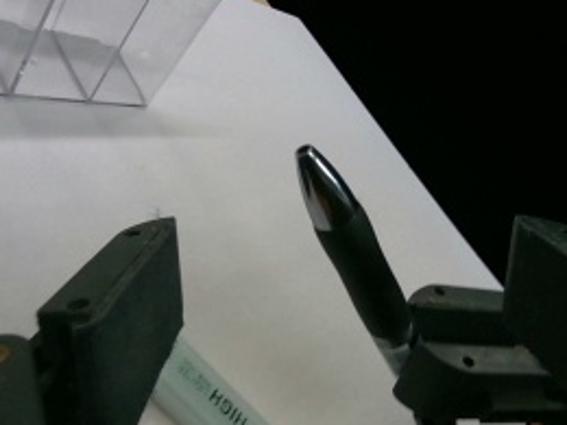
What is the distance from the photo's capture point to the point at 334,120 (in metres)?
0.49

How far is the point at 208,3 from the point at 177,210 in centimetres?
11.2

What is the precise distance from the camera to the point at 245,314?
0.819 ft

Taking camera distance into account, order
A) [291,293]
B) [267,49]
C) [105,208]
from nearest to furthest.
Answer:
[105,208] < [291,293] < [267,49]

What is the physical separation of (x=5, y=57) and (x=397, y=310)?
20.7 centimetres

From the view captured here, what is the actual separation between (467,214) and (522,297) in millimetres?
1115

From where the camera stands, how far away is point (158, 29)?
249 millimetres

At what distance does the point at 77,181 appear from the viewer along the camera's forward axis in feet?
0.77

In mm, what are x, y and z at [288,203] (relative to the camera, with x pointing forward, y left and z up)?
(339, -4, 6)

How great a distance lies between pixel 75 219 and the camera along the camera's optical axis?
0.721 ft

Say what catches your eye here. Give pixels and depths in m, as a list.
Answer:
- black pen (347, 236): 0.097 m

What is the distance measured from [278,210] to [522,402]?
0.22 m

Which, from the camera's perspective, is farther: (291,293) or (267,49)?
(267,49)

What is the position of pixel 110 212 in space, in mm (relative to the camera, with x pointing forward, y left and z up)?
(234, 84, 0)

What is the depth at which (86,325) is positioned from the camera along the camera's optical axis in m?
0.06

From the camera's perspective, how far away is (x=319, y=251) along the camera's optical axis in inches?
12.96

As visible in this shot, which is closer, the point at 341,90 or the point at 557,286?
the point at 557,286

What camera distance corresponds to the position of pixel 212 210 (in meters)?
0.28
